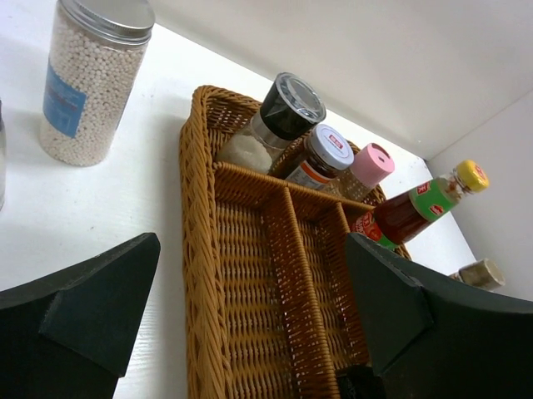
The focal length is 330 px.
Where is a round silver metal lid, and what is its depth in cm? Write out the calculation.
Location: (121, 21)
Edges: (76, 22), (154, 22)
Size in pixels = 154 - 76 = 78 px
True size ≈ 4.9 cm
Distance = focal length * true size / size in pixels = 330 * 4.9 / 78 = 20.7 cm
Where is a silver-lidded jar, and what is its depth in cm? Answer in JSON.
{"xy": [101, 36], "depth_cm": 20.3}
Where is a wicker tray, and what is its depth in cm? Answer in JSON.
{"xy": [272, 319], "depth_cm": 31.8}
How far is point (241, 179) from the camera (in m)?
0.33
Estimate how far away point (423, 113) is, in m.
0.77
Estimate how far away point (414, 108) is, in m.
0.75
